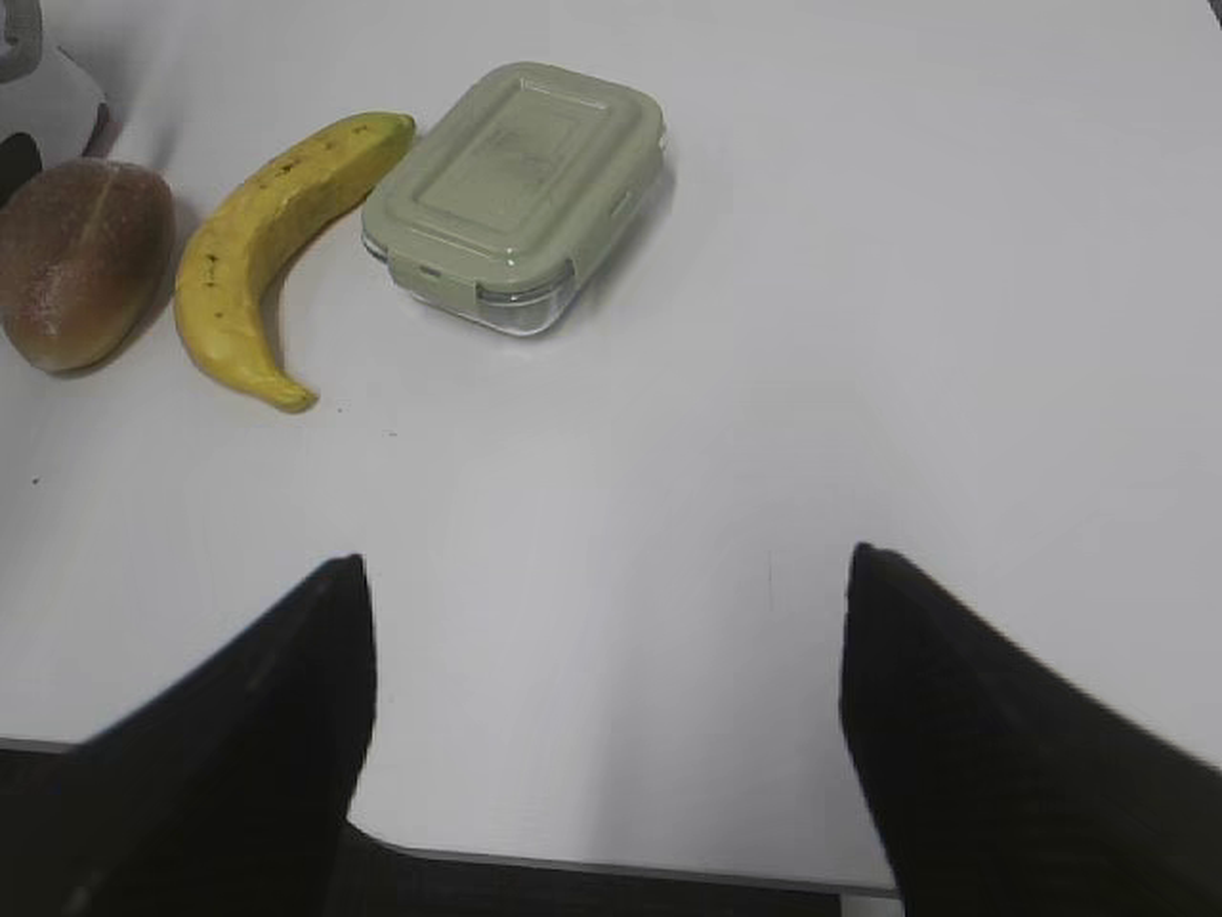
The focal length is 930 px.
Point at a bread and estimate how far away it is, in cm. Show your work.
Position in the image: (81, 258)
Edges: (87, 157), (87, 367)
Apparent size = 367 − 157 = 210 px
True size ≈ 10.0 cm
Depth = focal length × true size ÷ apparent size = 930 × 10.0 ÷ 210 = 44.3 cm
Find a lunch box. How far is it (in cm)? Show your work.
Position in the image: (522, 186)
Edges: (439, 120), (608, 260)
Apparent size = √((608 − 439)² + (260 − 120)²) = 219 px
True size ≈ 10.7 cm
Depth = focal length × true size ÷ apparent size = 930 × 10.7 ÷ 219 = 45.4 cm
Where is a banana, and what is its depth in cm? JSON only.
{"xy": [268, 241], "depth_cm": 45.4}
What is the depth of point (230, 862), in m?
0.078
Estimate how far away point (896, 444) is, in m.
0.400
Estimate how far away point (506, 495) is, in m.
0.395
